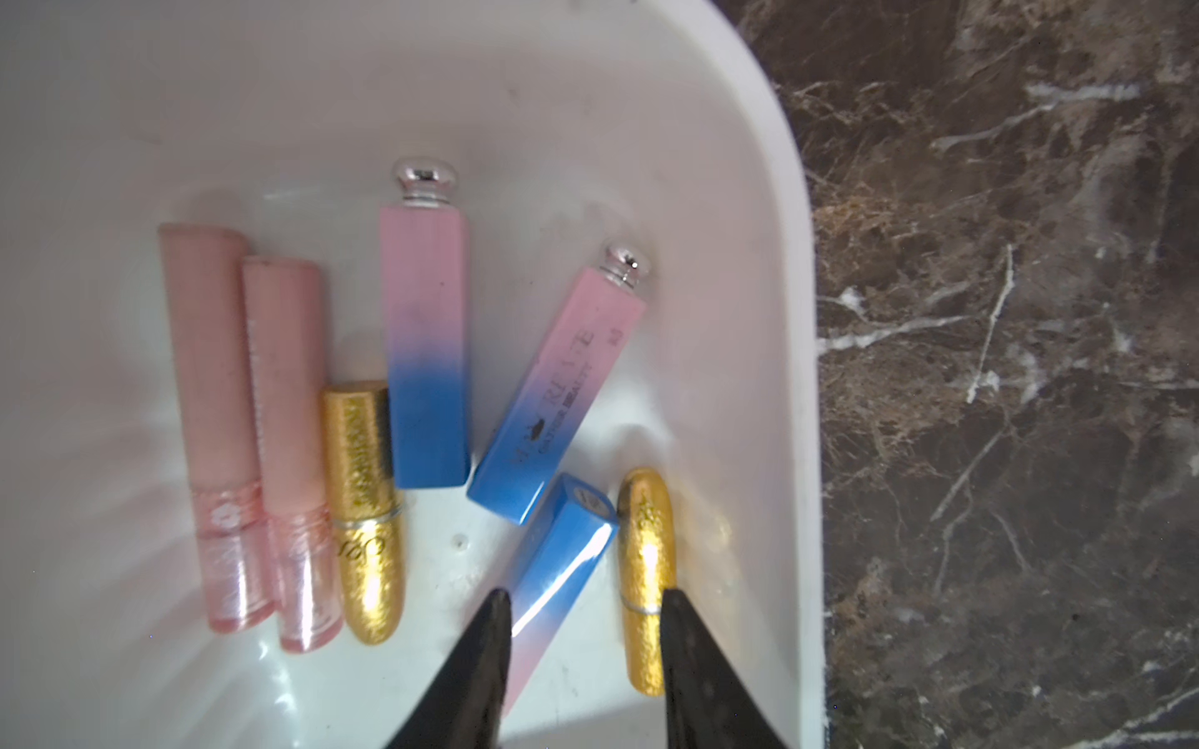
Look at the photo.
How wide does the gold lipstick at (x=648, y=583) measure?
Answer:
1.8 centimetres.
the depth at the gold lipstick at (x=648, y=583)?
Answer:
13.1 centimetres.
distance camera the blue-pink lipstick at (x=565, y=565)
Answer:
12.4 centimetres.
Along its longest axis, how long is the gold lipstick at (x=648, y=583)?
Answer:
6.9 centimetres.
